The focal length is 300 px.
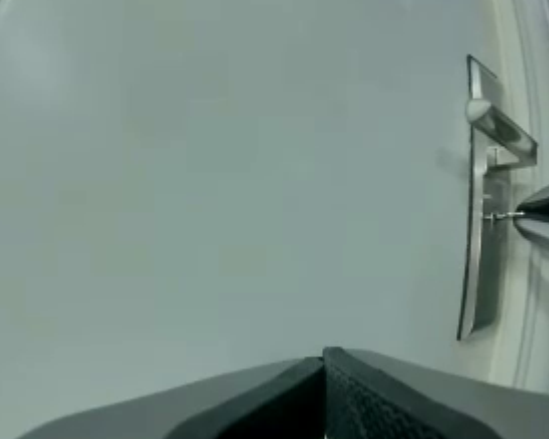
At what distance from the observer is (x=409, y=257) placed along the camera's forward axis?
248mm

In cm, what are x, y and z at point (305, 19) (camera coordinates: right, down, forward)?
(2.1, -16.3, 21.6)

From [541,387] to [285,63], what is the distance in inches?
19.27

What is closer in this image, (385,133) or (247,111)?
(247,111)

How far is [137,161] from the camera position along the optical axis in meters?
0.174

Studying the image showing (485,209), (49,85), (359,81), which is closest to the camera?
(49,85)

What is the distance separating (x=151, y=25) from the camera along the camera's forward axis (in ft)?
0.576

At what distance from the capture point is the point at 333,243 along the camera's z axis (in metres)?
0.220

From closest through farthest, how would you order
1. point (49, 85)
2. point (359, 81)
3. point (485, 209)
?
1. point (49, 85)
2. point (359, 81)
3. point (485, 209)

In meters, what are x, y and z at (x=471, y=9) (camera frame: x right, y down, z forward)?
(0.269, -0.300, 0.313)

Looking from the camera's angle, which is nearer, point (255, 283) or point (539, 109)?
point (255, 283)

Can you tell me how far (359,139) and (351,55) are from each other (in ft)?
0.250

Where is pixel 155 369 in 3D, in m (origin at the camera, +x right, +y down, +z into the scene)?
(-0.075, 0.092, 0.173)

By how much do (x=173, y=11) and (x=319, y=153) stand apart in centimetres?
14.5

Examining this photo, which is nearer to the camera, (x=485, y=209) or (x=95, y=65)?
(x=95, y=65)

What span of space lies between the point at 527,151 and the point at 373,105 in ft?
0.545

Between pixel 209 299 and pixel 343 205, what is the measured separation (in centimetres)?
11.7

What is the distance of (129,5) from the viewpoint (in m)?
0.170

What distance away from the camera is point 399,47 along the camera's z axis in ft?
0.832

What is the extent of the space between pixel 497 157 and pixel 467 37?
0.169 metres

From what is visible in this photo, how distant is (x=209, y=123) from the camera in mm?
190

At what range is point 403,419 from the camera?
0.065 metres

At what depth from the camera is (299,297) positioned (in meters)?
0.209
